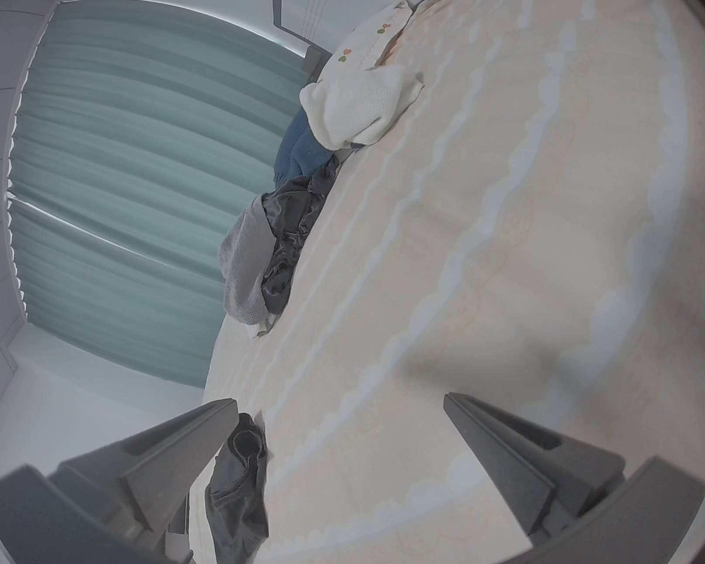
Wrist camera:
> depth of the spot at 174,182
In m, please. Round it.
The camera is 1.16 meters from the spot at 174,182.
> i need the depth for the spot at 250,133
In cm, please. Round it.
The spot at 250,133 sits about 118 centimeters away.
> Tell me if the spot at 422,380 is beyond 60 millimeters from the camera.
yep
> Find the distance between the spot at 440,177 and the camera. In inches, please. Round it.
About 6 inches.
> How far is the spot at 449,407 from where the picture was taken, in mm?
It's about 89 millimeters away.
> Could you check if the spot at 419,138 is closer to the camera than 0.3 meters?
yep
